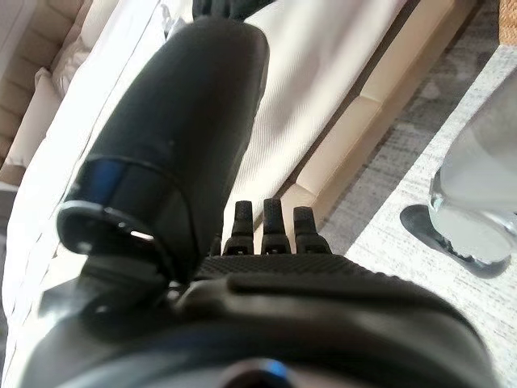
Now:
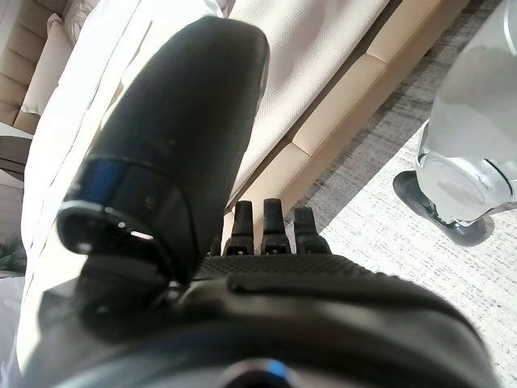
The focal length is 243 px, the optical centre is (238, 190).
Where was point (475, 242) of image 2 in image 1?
[495, 273]
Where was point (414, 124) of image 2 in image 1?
[410, 157]
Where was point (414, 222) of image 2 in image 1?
[428, 257]
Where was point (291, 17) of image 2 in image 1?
[287, 66]
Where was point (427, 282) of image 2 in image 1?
hidden
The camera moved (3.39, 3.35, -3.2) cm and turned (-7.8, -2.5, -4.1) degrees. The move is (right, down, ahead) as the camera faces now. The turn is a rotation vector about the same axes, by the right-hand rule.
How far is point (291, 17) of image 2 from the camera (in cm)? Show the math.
In image 1: (287, 66)
Lens distortion: small
Corrected for the turn = (287, 66) rotated by (7.8, 2.5, 4.1) degrees = (314, 24)
Parallax in x = 314 − 291 = 23 px
Pixels from centre = 314 − 238 = 76 px
Depth = (focal length × move right − pixels from centre × move ahead) / parallax = (243 × 3.39 − 76 × (-3.2)) / 23 = (823.77 − (-243.2)) / 23 = 1066.97 / 23 = 46.4 cm
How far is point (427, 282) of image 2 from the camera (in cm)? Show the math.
In image 1: hidden, so can't triangulate
Depth by eye ≈ 61.8 cm
